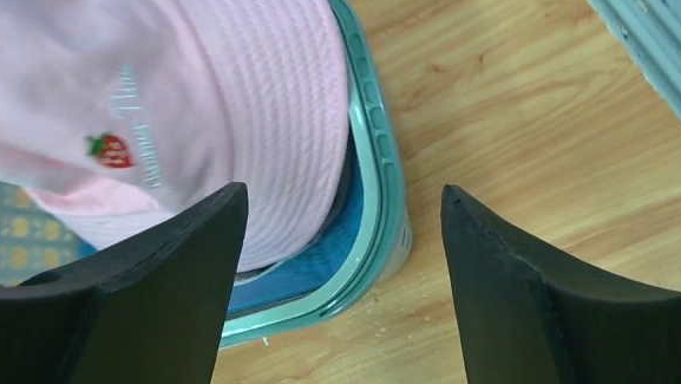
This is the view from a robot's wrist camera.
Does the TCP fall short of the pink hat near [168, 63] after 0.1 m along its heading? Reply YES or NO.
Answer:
NO
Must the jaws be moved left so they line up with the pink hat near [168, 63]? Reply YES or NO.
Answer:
YES
